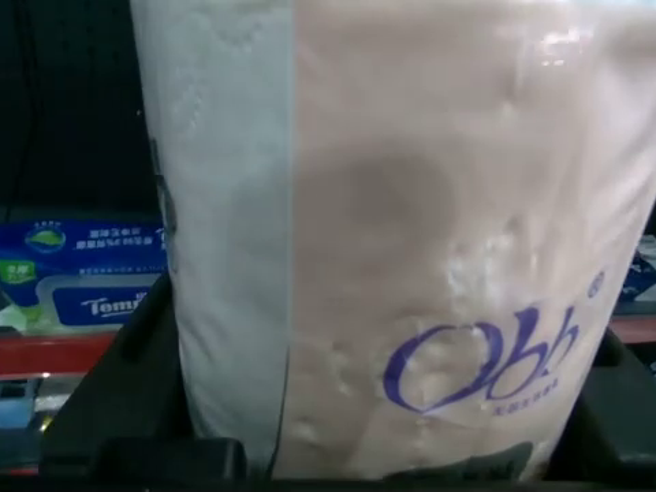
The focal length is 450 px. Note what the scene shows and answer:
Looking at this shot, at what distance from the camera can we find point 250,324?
0.06m

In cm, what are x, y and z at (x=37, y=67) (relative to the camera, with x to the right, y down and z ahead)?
(-31.6, -19.4, 48.0)

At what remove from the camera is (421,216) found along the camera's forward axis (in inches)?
2.19

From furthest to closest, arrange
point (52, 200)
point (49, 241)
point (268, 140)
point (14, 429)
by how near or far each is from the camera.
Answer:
point (14, 429)
point (52, 200)
point (49, 241)
point (268, 140)

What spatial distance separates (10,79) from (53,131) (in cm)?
7.0

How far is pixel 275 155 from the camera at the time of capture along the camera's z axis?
5.4 centimetres

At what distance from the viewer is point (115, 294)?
32.9 cm

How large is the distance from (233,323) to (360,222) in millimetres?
25

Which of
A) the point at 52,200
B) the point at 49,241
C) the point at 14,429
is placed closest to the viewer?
the point at 49,241

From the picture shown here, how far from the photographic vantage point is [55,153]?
0.48 m

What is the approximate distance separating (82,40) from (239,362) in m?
0.53

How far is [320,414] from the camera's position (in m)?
0.07

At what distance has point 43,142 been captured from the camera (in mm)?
481

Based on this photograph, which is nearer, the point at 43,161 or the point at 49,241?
the point at 49,241

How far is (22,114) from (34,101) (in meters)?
0.02

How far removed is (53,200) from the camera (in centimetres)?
44.4

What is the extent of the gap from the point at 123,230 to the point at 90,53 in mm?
272

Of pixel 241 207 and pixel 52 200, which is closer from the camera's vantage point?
pixel 241 207

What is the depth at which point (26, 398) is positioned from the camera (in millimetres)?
653

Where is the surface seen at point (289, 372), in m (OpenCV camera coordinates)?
(-0.006, 0.019, 0.066)

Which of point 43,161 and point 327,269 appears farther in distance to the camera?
point 43,161

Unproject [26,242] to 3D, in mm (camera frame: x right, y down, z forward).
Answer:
(-205, -2, 300)
